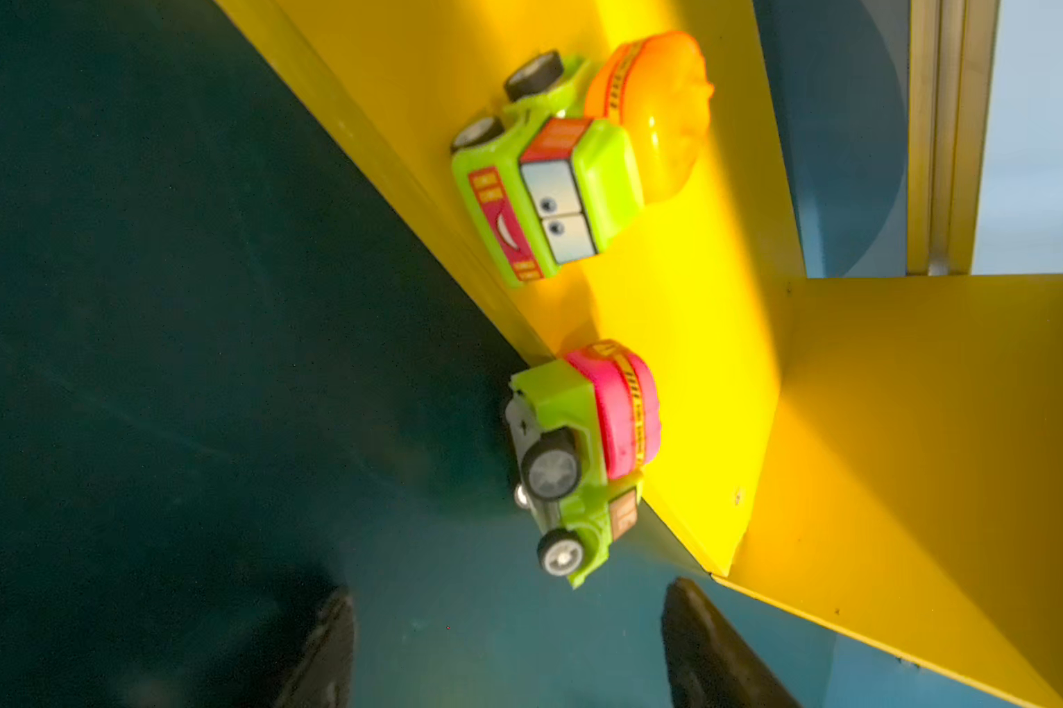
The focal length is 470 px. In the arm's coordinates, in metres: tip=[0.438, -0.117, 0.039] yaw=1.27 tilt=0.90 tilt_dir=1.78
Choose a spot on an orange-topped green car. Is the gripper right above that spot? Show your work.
Orange-topped green car: at (588, 148)
Going straight down, the gripper lands at: (433, 549)
Offset right in the picture ≈ 0.000 m
Offset up in the picture ≈ 0.078 m
Picture right, in the arm's axes = (cos(yaw), sin(yaw)) = (cos(1.27), sin(1.27)) = (0.296, 0.955)
Picture up, in the arm's axes = (-sin(yaw), cos(yaw)) = (-0.955, 0.296)
Move = offset right × picture right + offset up × picture up = 0.000 × (0.296, 0.955) + 0.078 × (-0.955, 0.296) = (-0.074, 0.023) m
New position = tip + move = (0.438, -0.117) + (-0.074, 0.023) = (0.364, -0.094) m
Length of the move = √((-0.074)² + 0.023²) = 0.077 m
Lined up (within 0.02 m)? 0.077 ≥ 0.02, so no
